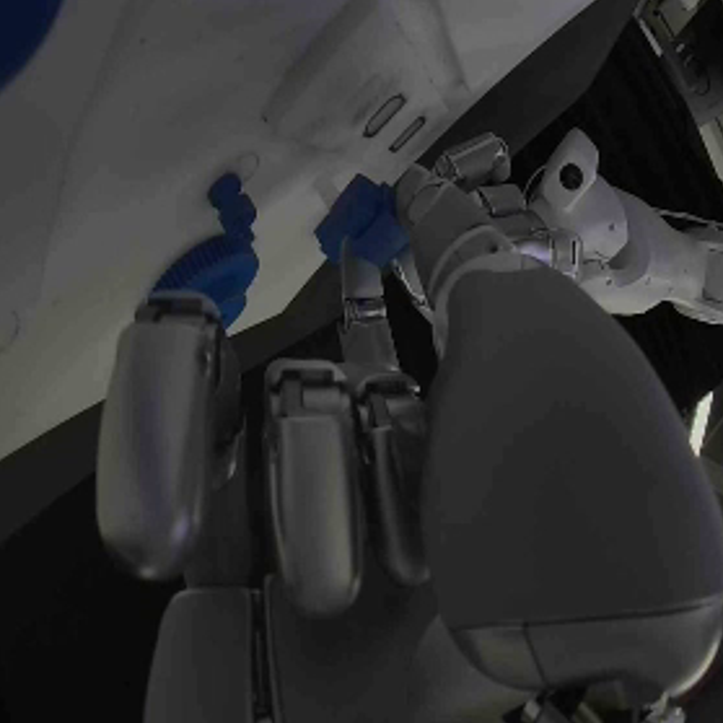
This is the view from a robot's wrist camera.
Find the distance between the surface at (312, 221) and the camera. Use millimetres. 222
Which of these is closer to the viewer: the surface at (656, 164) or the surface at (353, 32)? surface at (353, 32)
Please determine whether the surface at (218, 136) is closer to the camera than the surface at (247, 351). Yes.
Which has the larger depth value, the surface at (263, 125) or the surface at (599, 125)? surface at (599, 125)
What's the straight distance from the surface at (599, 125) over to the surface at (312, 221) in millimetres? 1356
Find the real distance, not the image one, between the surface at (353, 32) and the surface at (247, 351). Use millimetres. 320
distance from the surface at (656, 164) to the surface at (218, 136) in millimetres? 1454
